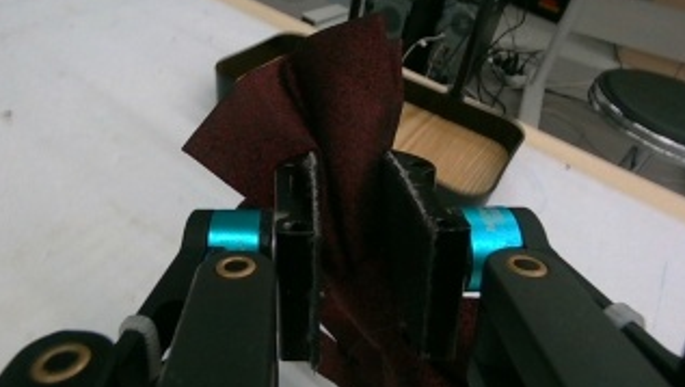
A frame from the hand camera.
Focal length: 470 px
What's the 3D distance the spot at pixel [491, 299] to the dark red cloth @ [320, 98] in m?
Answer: ~0.057 m
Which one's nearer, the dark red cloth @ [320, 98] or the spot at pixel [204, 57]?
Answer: the dark red cloth @ [320, 98]
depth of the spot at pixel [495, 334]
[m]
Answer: ~0.073 m
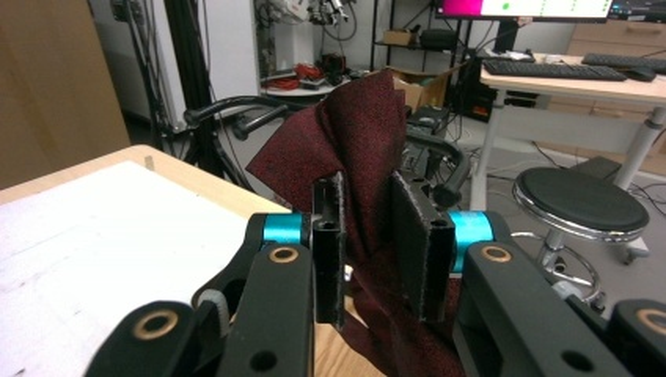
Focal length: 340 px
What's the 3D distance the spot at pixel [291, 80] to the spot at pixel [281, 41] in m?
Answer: ~0.358 m
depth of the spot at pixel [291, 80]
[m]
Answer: ~2.789 m
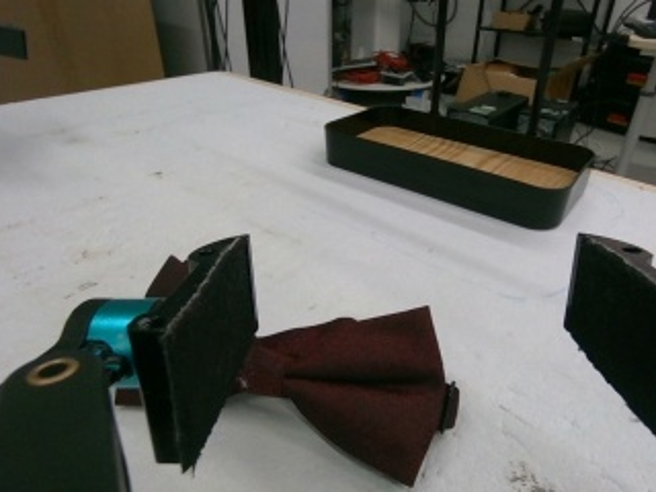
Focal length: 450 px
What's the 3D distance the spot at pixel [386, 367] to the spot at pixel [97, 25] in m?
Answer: ~1.969 m
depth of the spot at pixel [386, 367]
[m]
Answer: ~0.150 m
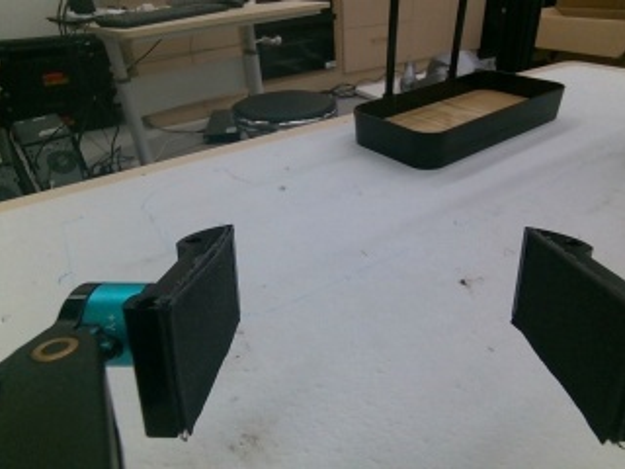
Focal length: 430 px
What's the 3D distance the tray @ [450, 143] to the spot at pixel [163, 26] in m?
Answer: ~1.181 m
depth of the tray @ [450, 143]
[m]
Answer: ~0.324 m
